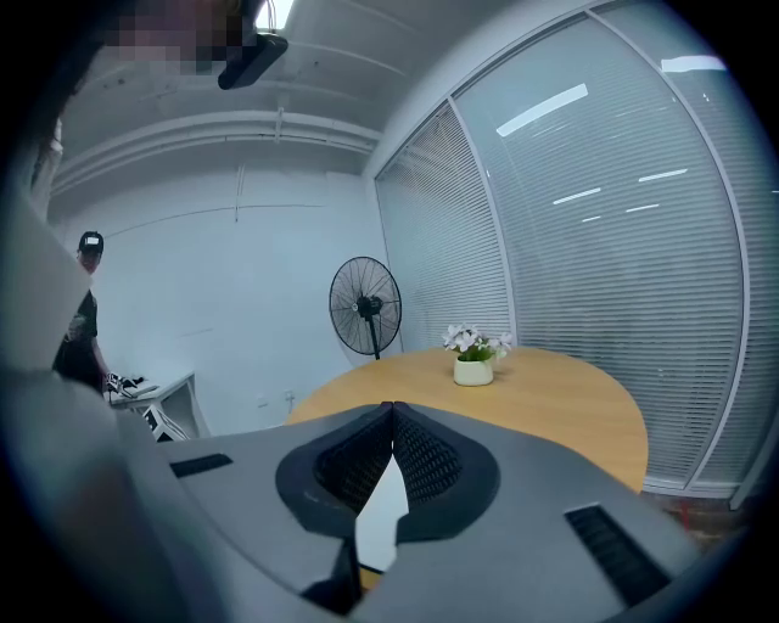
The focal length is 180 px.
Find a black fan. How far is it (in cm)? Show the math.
Location: (363, 291)
Edges: (365, 257), (365, 353)
Size in pixels = 353 - 257 = 96 px
Actual size ~ 78.4 cm
Depth = focal length * actual size / size in pixels = 180 * 78.4 / 96 = 147.0 cm
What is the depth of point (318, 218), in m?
1.634
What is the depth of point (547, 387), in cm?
39.8
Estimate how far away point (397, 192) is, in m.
1.468
